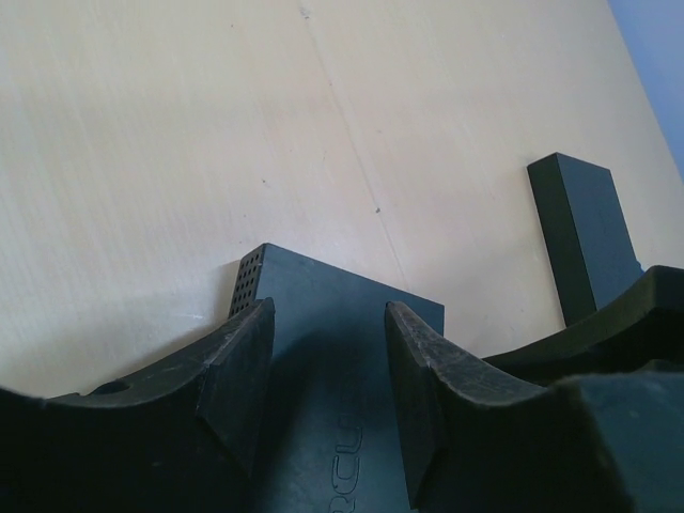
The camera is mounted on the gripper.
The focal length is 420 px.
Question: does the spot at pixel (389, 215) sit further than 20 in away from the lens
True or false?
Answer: False.

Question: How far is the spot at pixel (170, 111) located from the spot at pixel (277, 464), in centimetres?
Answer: About 14.5 cm apart.

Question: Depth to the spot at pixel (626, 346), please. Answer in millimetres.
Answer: It's about 150 mm away.

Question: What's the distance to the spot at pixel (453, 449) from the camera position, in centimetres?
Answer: 6.2 cm or so.

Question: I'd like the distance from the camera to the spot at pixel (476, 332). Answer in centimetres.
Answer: Somewhere near 25.2 cm.

